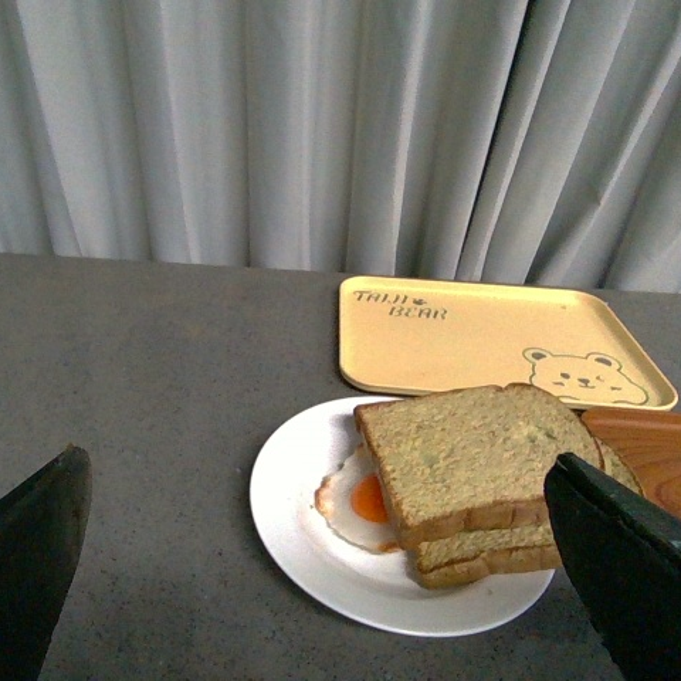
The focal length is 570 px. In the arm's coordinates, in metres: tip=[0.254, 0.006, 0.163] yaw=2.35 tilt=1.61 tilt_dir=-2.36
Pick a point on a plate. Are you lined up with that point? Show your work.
Plate: pixel (292, 548)
Where the gripper would land if it went straight down: below the image
Error right in the image ≈ 0.017 m
Error up in the image ≈ 0.169 m
Image right, in the arm's axes = (cos(yaw), sin(yaw)) = (cos(2.35), sin(2.35)) = (-0.703, 0.711)
Image up, in the arm's axes = (-sin(yaw), cos(yaw)) = (-0.711, -0.703)
Move = error right · image right + error up · image up = 0.017 · (-0.703, 0.711) + 0.169 · (-0.711, -0.703) = (-0.132, -0.107) m
New position = tip + move = (0.254, 0.006) + (-0.132, -0.107) = (0.122, -0.101) m
Length of the move = √((-0.132)² + (-0.107)²) = 0.170 m
Lined up (within 0.02 m)? 0.170 ≥ 0.02, so no
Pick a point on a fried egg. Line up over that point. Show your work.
Fried egg: pixel (356, 498)
Where the gripper would land if it went straight down: below the image
Error right in the image ≈ 0.063 m
Error up in the image ≈ 0.216 m
Image right, in the arm's axes = (cos(yaw), sin(yaw)) = (cos(2.35), sin(2.35)) = (-0.703, 0.711)
Image up, in the arm's axes = (-sin(yaw), cos(yaw)) = (-0.711, -0.703)
Move = error right · image right + error up · image up = 0.063 · (-0.703, 0.711) + 0.216 · (-0.711, -0.703) = (-0.198, -0.107) m
New position = tip + move = (0.254, 0.006) + (-0.198, -0.107) = (0.056, -0.101) m
Length of the move = √((-0.198)² + (-0.107)²) = 0.225 m
Lined up to begin with (within 0.02 m)? 0.225 ≥ 0.02, so no
